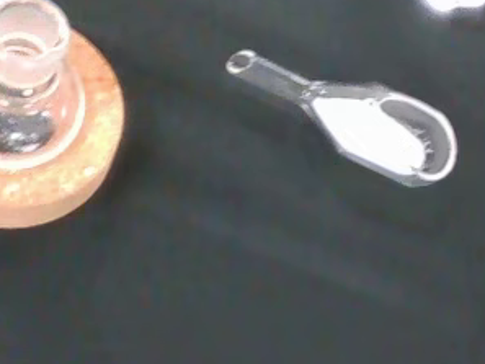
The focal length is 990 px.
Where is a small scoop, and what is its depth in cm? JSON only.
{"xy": [384, 129], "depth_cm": 44.2}
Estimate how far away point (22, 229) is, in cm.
38.5
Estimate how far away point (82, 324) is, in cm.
38.2
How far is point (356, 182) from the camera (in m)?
0.442
